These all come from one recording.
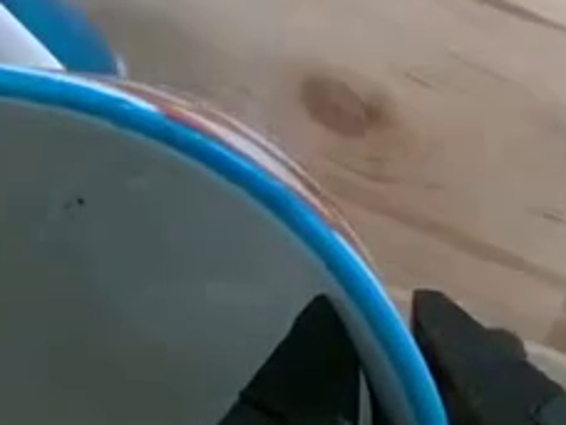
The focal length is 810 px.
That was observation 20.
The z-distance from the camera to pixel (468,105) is twenty-eight centimetres.
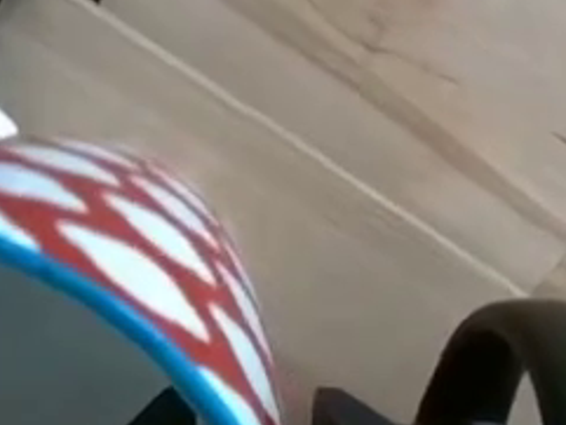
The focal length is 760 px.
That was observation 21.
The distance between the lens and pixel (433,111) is twenty-one centimetres.
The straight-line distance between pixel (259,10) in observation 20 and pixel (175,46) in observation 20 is three centimetres.
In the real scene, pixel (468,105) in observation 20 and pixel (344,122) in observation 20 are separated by four centimetres, point to point.
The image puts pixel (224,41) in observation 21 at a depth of twenty-one centimetres.
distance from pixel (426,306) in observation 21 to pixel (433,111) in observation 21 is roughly five centimetres
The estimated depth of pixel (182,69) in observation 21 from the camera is twenty-one centimetres.
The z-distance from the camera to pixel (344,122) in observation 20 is twenty-nine centimetres.
